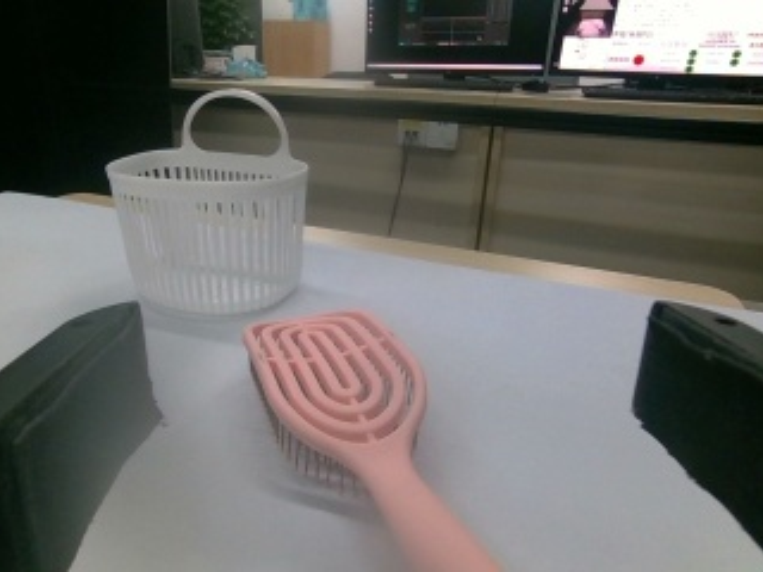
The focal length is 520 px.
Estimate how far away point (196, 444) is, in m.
0.240
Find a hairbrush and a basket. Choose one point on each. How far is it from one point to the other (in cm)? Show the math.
Hairbrush: pixel (349, 396), depth ≈ 22.4 cm
Basket: pixel (211, 227), depth ≈ 32.5 cm
Gap across the image ≈ 12.0 cm
Depth gap = 32.5 − 22.4 = 10.1 cm
Distance = √(gap across the image² + depth gap²) = √(12.0² + 10.1²) = 15.7 cm
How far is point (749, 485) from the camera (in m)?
0.068
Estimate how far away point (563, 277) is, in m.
0.487
